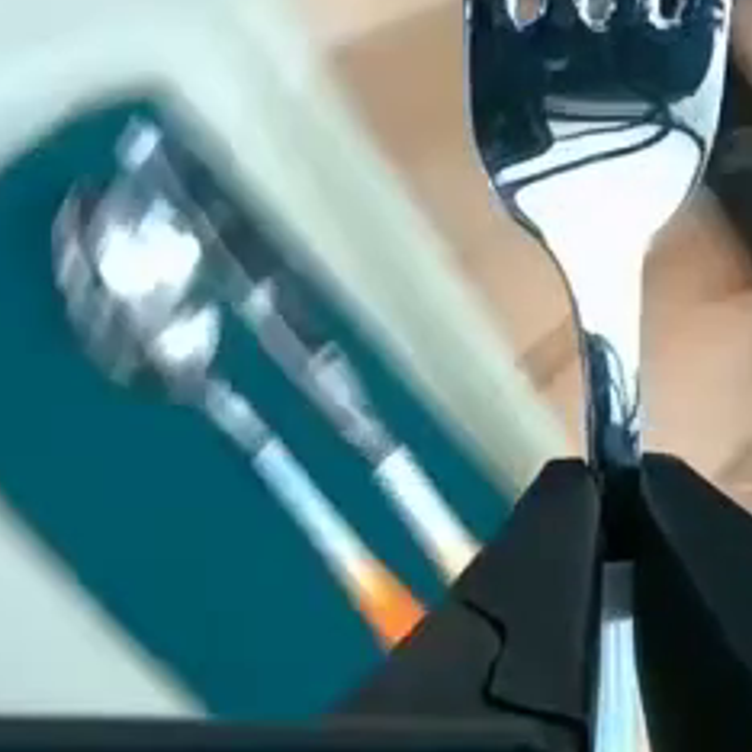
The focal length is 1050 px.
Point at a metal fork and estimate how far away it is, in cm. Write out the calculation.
Pixel: (596, 75)
Edge pixels: (469, 96), (718, 124)
Apparent span = sqrt((718 - 469)**2 + (124 - 96)**2) = 251 px
Real span ~ 2.7 cm
Distance from the camera = focal length * real span / apparent span = 1050 * 2.7 / 251 = 11.3 cm
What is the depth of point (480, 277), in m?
0.43
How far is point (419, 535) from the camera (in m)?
0.36
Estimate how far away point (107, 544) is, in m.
0.30
